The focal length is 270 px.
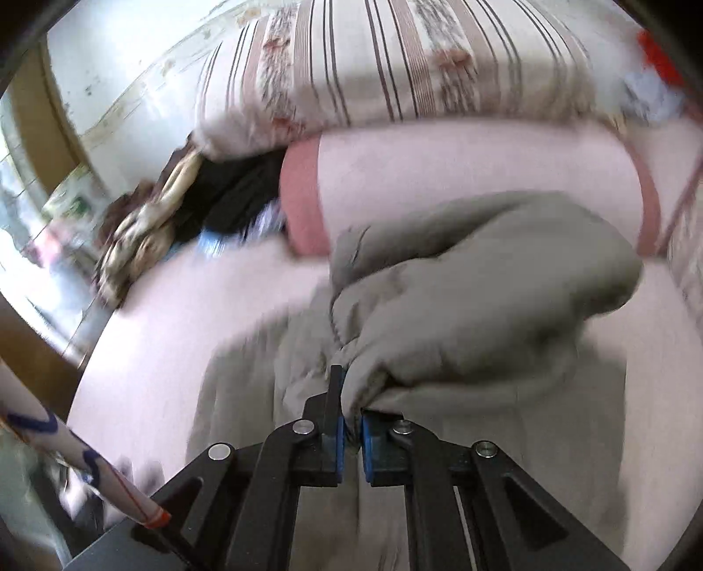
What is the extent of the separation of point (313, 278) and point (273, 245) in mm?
140

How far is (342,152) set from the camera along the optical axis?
0.403 m

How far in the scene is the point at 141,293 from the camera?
548 millimetres

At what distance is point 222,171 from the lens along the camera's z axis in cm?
53.9

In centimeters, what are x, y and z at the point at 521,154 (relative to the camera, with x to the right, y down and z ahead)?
(27.6, -23.5, 31.5)

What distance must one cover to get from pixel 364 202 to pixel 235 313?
286mm

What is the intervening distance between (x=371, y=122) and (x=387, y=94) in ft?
0.204

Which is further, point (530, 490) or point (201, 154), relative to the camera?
point (201, 154)

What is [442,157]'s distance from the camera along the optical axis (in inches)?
13.99

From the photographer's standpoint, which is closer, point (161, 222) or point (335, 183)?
point (335, 183)

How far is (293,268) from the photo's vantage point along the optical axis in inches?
19.58

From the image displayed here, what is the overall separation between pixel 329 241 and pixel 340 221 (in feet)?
0.155

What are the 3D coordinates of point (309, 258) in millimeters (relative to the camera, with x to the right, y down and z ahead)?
(-74, -84, 510)

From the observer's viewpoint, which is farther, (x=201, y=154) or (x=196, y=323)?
(x=201, y=154)

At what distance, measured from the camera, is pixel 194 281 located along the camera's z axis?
1.675 feet

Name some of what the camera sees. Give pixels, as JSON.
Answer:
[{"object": "hood", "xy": [483, 299]}]

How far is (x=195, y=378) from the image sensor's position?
0.366 metres

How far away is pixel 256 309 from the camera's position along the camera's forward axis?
43.8cm
